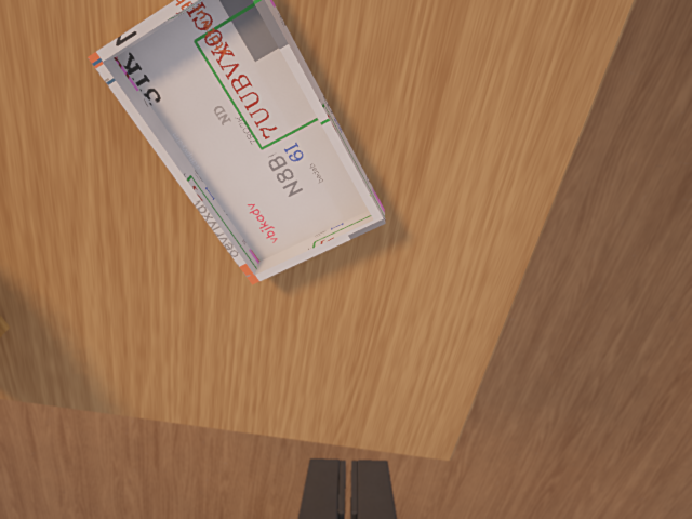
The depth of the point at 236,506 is 1.59 meters.
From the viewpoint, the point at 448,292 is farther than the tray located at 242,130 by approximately 0.05 meters.
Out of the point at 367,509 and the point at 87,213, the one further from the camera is the point at 87,213.
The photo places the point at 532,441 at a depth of 1.42 meters.
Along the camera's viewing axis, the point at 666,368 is 1.28 meters out.
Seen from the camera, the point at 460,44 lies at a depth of 0.22 meters.
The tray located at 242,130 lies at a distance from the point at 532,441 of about 1.42 meters.
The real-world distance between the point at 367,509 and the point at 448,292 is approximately 0.18 meters.
